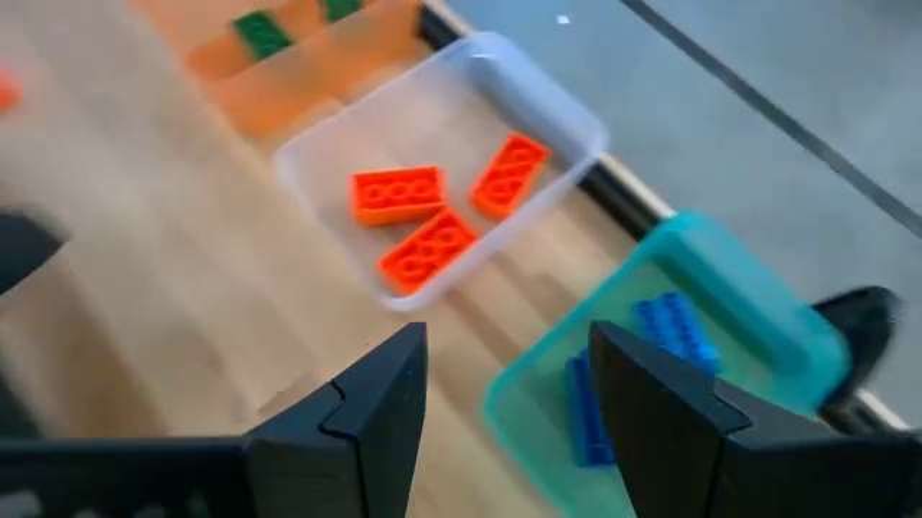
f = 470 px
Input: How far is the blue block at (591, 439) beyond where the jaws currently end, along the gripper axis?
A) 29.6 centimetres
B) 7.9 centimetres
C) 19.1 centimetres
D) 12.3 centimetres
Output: D)
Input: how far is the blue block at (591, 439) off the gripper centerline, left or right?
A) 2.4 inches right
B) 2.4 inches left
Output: A)
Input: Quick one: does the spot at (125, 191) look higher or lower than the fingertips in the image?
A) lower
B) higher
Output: B)
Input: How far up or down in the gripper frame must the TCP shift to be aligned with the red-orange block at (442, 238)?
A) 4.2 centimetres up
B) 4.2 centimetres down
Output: B)
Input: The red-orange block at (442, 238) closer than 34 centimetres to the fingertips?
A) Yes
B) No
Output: A)
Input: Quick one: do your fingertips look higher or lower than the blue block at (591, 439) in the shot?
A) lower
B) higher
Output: B)
